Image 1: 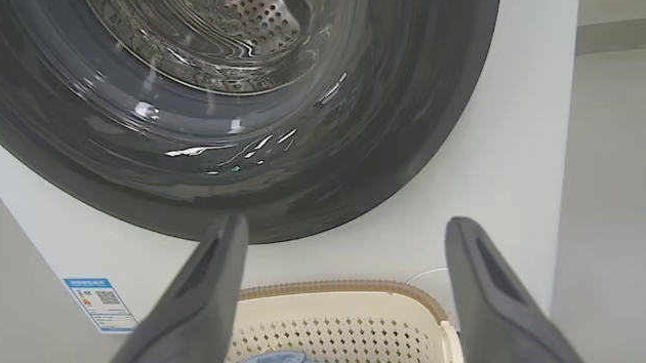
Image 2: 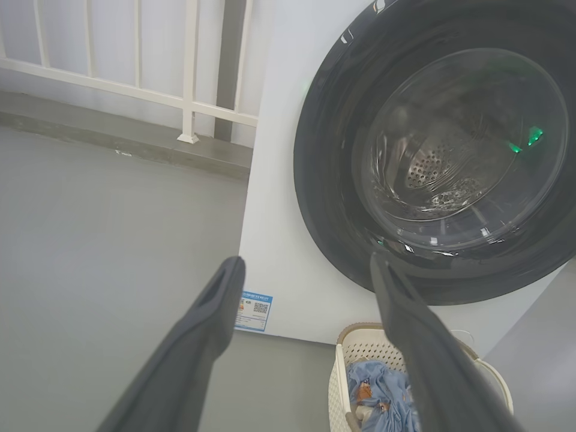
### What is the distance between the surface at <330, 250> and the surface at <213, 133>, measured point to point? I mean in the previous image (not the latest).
172 mm

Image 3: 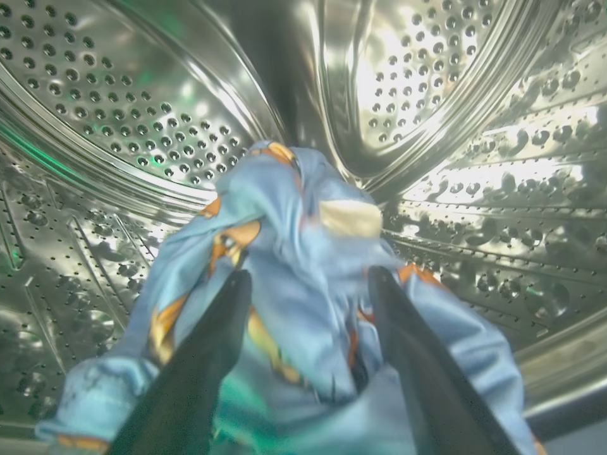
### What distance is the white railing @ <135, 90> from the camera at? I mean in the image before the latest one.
1264 mm

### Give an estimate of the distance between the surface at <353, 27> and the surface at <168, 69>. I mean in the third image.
157 mm

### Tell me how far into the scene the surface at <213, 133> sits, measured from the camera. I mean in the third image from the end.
483 mm

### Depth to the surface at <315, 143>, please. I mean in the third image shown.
300 mm

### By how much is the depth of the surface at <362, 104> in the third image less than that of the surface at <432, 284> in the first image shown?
253 mm

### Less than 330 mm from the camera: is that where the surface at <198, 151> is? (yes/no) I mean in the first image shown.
no

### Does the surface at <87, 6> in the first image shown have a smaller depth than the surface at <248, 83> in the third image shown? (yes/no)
no

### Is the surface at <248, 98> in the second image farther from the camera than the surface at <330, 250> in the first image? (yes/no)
yes

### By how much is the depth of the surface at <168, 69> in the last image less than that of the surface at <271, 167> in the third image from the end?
169 mm

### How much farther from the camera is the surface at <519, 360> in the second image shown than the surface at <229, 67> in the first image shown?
237 mm

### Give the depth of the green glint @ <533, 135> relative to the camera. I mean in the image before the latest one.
403 mm

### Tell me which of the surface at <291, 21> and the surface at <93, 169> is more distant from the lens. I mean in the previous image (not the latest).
the surface at <93, 169>

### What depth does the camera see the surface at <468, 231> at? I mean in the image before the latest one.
494 mm

